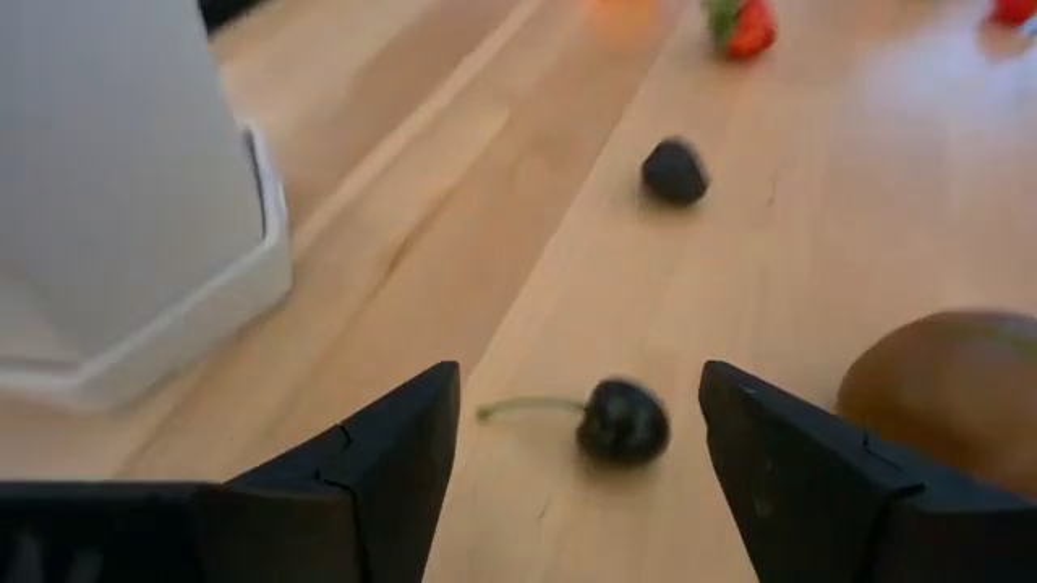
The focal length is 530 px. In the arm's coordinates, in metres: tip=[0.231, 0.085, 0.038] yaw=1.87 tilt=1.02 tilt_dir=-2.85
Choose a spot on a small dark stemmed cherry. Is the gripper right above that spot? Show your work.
Small dark stemmed cherry: at (621, 423)
Spot straight below the gripper: (555, 476)
Error right in the picture ≈ 0.017 m
Error up in the picture ≈ 0.008 m
Picture right, in the arm's axes = (cos(yaw), sin(yaw)) = (cos(1.87), sin(1.87)) = (-0.295, 0.956)
Picture up, in the arm's axes = (-sin(yaw), cos(yaw)) = (-0.956, -0.295)
Move = error right · picture right + error up · picture up = 0.017 · (-0.295, 0.956) + 0.008 · (-0.956, -0.295) = (-0.013, 0.014) m
Goal = tip + move = (0.231, 0.085) + (-0.013, 0.014) = (0.218, 0.099) m
Distance to move = √((-0.013)² + 0.014²) = 0.019 m
Lined up (within 0.02 m)? 0.019 < 0.02, so yes
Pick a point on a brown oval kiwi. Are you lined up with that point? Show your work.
Brown oval kiwi: at (950, 394)
Spot straight below the gripper: (555, 476)
Error right in the picture ≈ 0.089 m
Error up in the picture ≈ 0.004 m
Picture right, in the arm's axes = (cos(yaw), sin(yaw)) = (cos(1.87), sin(1.87)) = (-0.295, 0.956)
Picture up, in the arm's axes = (-sin(yaw), cos(yaw)) = (-0.956, -0.295)
Move = error right · picture right + error up · picture up = 0.089 · (-0.295, 0.956) + 0.004 · (-0.956, -0.295) = (-0.030, 0.084) m
Goal = tip + move = (0.231, 0.085) + (-0.030, 0.084) = (0.201, 0.169) m
Distance to move = √((-0.030)² + 0.084²) = 0.089 m
Lined up (within 0.02 m)? 0.089 ≥ 0.02, so no
